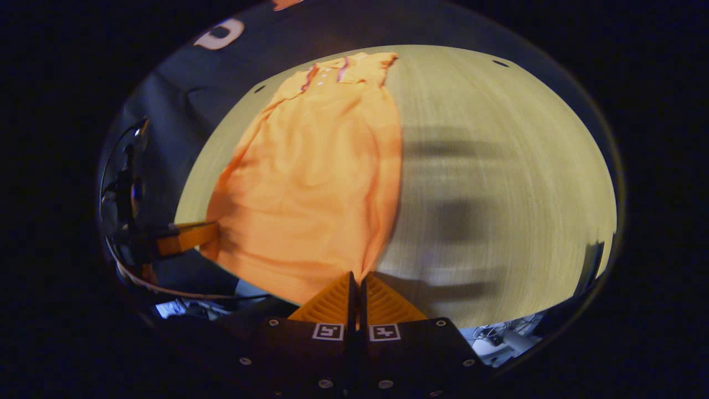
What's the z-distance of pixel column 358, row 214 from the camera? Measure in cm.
14.8 centimeters
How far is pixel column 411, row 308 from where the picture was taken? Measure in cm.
8.6 centimeters
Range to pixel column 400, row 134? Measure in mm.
176 millimeters
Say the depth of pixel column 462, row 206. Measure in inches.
5.1 inches
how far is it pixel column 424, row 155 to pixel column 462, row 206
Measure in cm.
6.7 centimeters
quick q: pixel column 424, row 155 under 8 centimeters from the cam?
no
